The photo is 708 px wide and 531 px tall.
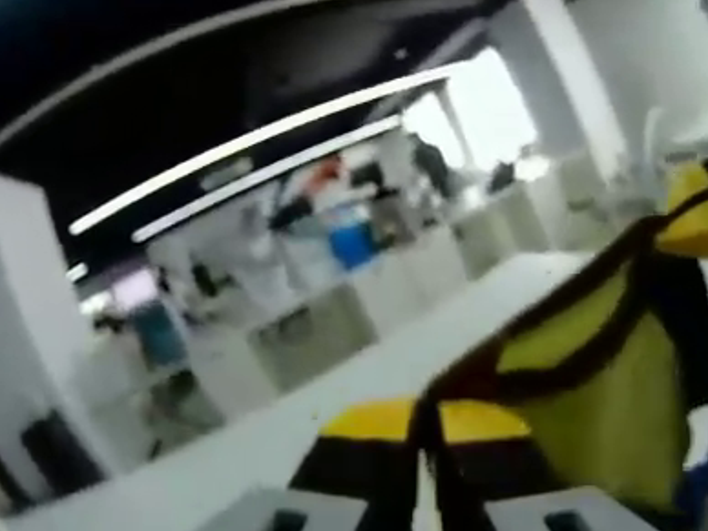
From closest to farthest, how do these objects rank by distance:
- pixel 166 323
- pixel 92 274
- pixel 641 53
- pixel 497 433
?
pixel 497 433 → pixel 166 323 → pixel 641 53 → pixel 92 274

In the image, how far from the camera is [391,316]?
2536 millimetres

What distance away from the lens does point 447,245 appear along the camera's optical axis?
2626 millimetres

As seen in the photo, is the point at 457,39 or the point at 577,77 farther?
the point at 457,39

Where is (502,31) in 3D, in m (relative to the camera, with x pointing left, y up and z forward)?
(-1.743, 2.884, 3.909)

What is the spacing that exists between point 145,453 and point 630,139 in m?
6.585

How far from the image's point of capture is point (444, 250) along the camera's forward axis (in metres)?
2.619

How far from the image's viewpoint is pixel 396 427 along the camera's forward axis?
95 millimetres

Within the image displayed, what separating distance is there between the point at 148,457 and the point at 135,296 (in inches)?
92.83

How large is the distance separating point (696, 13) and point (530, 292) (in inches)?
184.88

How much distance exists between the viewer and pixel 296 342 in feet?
15.467

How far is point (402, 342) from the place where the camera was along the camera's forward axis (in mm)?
1075

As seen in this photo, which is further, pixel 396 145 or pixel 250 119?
pixel 396 145

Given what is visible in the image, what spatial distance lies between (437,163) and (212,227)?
15.096 ft

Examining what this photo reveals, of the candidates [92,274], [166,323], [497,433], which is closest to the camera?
[497,433]

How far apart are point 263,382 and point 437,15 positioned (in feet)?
13.019

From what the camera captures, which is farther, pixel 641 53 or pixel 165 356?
pixel 641 53

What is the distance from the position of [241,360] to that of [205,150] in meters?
3.297

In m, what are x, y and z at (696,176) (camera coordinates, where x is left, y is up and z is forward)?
(-0.173, 0.043, 0.138)

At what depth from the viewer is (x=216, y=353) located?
227.9 centimetres

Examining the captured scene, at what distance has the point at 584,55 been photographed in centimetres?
358.5

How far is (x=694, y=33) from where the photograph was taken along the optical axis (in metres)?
2.571

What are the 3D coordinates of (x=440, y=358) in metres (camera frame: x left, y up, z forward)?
(-0.198, -0.221, 0.881)
